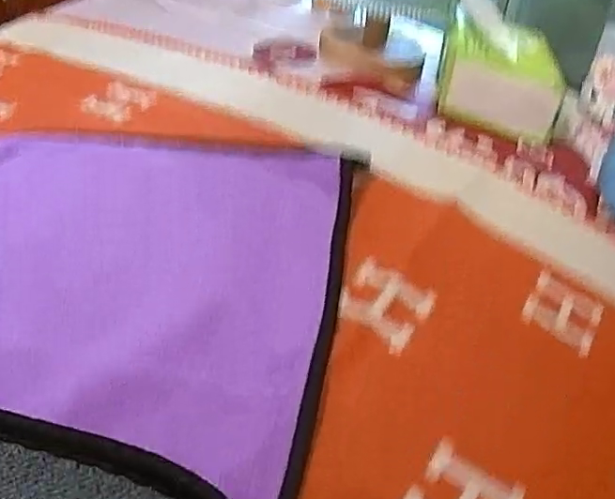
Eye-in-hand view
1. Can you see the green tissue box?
yes
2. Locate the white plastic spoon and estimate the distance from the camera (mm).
no white plastic spoon in view
